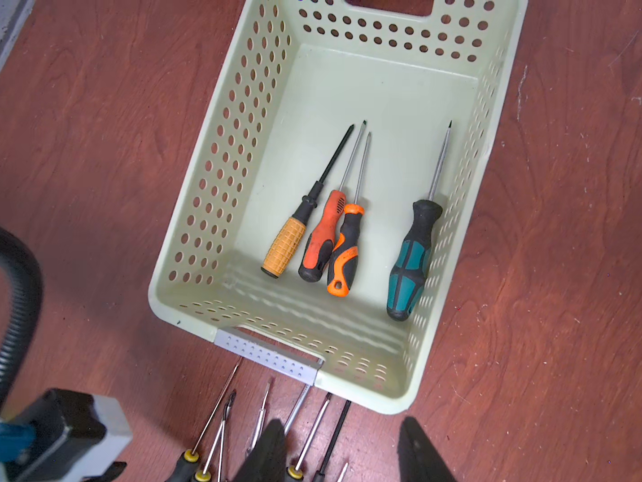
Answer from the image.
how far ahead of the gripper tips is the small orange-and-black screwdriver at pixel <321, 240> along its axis About 7.7 in, forward only.
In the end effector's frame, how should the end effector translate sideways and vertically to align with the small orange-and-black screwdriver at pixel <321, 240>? Shift 0.7 in left and 0.8 in down.
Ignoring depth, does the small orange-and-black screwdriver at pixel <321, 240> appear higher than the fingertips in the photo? Yes.
